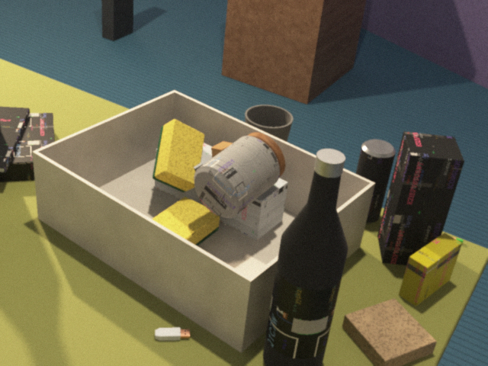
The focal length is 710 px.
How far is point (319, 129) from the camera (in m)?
3.228
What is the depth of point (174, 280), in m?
0.924
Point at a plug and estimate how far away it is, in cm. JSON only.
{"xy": [171, 334], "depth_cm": 89.9}
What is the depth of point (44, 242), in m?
1.038
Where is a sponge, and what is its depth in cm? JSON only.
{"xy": [178, 155], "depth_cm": 108.9}
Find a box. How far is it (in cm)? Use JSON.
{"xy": [429, 268], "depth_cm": 96.6}
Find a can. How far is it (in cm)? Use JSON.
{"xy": [376, 171], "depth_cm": 109.3}
